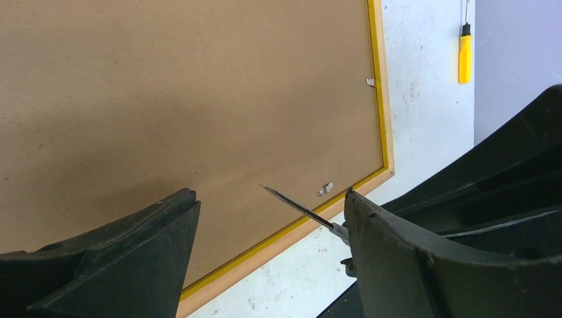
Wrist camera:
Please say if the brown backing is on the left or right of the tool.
left
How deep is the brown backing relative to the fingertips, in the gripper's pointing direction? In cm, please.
7.8
